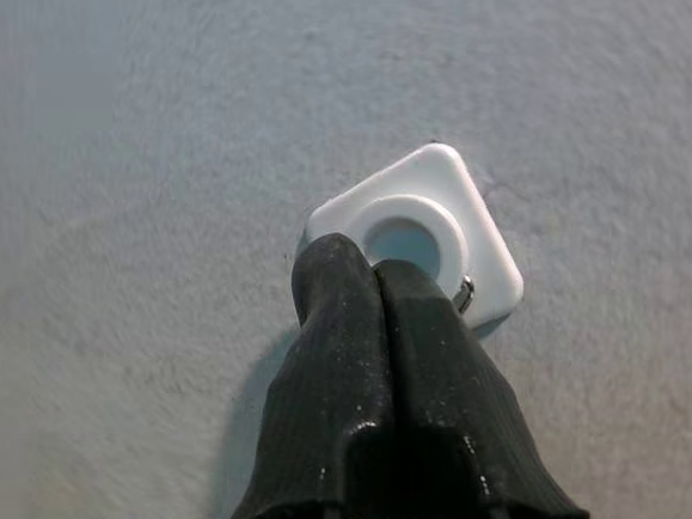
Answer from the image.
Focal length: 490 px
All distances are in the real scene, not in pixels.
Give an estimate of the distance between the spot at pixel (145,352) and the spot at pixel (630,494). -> 15.0 cm.
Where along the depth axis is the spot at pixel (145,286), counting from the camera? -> 16.7 cm.
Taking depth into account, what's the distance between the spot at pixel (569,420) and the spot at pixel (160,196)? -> 13.5 cm.
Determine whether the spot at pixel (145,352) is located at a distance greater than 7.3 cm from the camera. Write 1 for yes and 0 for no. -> 1
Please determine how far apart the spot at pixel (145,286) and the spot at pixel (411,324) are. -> 12.3 cm.
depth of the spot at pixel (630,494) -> 11.1 cm.
